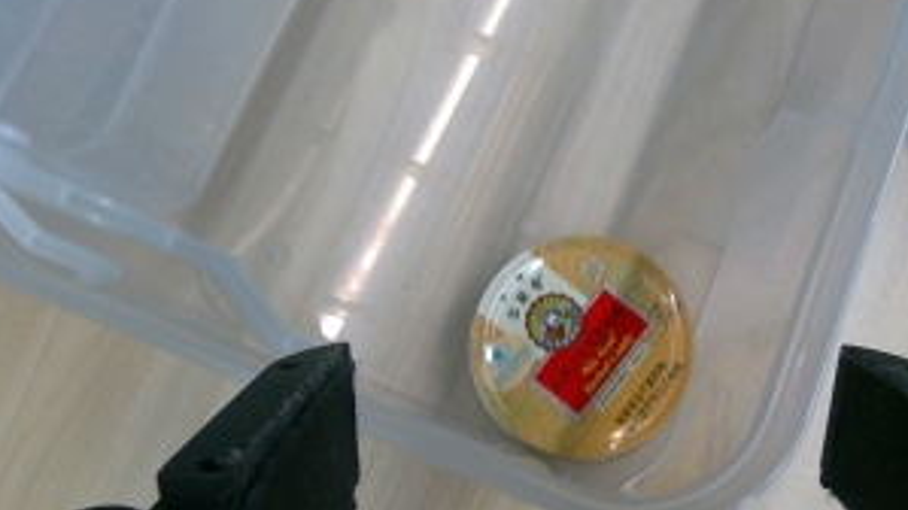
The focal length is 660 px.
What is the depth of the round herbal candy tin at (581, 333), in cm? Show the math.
Real span ~ 6.9 cm
Edge pixels: (581, 238), (581, 456)
Apparent span = 456 - 238 = 218 px
Depth = focal length * real span / apparent span = 660 * 6.9 / 218 = 20.9 cm
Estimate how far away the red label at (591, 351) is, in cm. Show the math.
Real span ~ 3.5 cm
Edge pixels: (556, 397), (625, 308)
Apparent span = sqrt((625 - 556)**2 + (397 - 308)**2) = 113 px
Depth = focal length * real span / apparent span = 660 * 3.5 / 113 = 20.4 cm
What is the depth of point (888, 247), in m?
0.240
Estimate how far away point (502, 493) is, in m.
0.220
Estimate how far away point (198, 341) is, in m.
0.228
